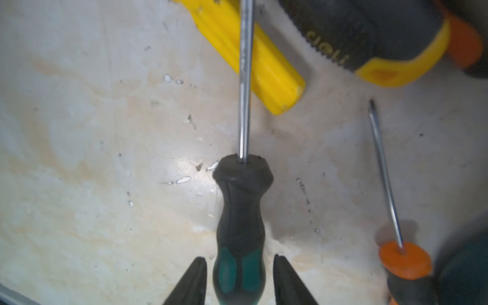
how far left or right do the fingers have to go to be in line with the screwdriver located at (405, 259)
1. 0.083 m to the right
2. 0.083 m to the left
1. 0.083 m to the right
What is the distance between the camera and the screwdriver located at (405, 259)?
1. 0.086 m
2. 0.124 m
1. 0.086 m
